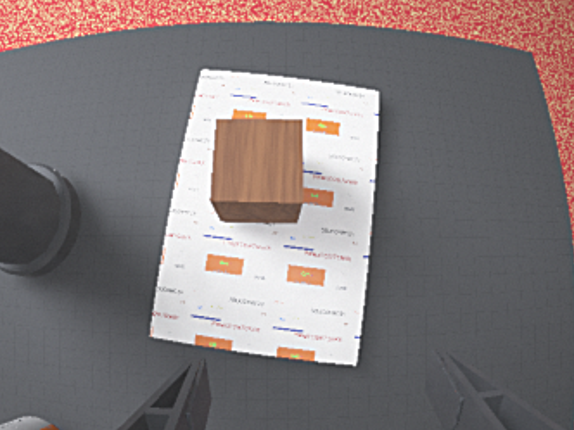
How far must the jaws travel forward to reach the level of the book?
155mm
In the wrist cam, what up/down offset separates the end effector's pointing axis from the block?
up 46mm
Estimate the distance between the fingertips and point (261, 261).
159mm
Point (441, 177) closer than 600mm to the fingertips? (Y/N)
Y
left/right distance from the fingertips to the block
left 26mm
Robot self-check: advance 260mm in gripper direction; still short of the block? (Y/N)
N
